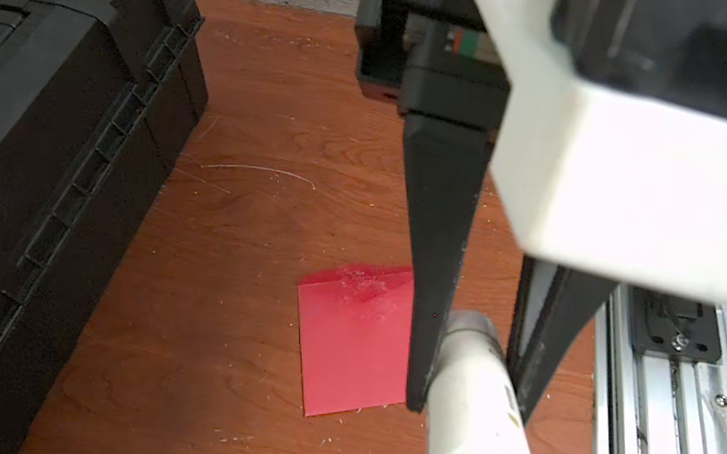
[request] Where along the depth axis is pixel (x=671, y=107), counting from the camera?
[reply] I'd estimate 5.8 cm.
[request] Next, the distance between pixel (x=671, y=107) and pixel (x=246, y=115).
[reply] approx 57.9 cm
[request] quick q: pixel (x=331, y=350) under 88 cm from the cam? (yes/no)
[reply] yes
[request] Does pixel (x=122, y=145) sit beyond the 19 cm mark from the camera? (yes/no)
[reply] yes
